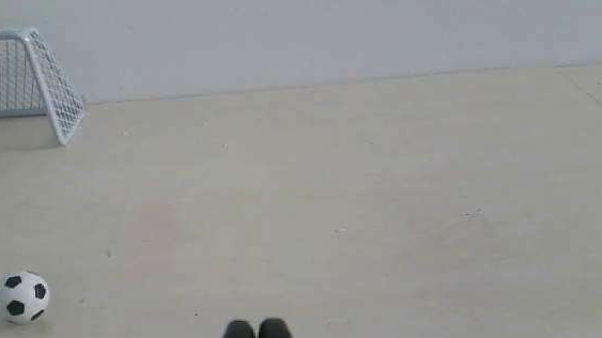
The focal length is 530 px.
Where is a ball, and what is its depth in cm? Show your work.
Position in the image: (19, 296)
Opposite edges: (20, 272), (20, 323)
Span in the image = 323 - 272 = 51 px
True span: about 3.5 cm
Distance = focal length * true span / span in the image = 530 * 3.5 / 51 = 36.4 cm
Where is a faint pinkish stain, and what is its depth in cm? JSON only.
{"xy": [157, 223], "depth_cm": 45.8}
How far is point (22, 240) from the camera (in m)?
0.453
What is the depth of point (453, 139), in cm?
53.4
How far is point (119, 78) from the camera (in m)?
0.660
